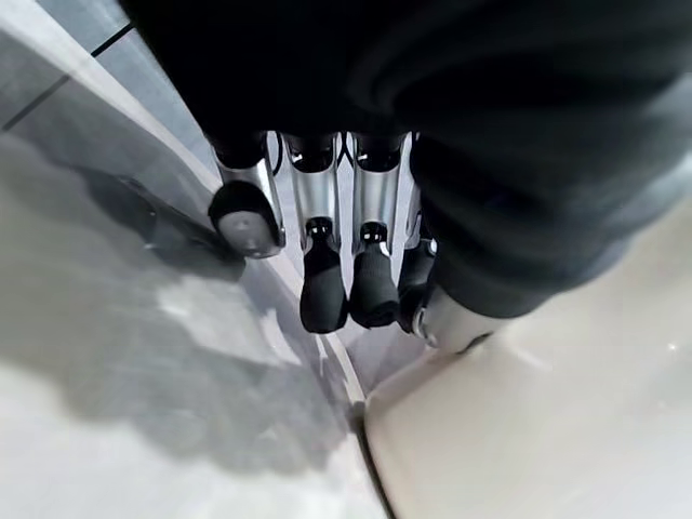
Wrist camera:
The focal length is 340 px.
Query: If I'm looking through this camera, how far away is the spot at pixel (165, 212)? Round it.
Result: approx. 11 cm
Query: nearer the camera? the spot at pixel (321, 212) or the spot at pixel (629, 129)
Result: the spot at pixel (629, 129)
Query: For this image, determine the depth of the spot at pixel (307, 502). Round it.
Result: approx. 8 cm
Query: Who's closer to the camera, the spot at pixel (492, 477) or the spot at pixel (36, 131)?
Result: the spot at pixel (36, 131)
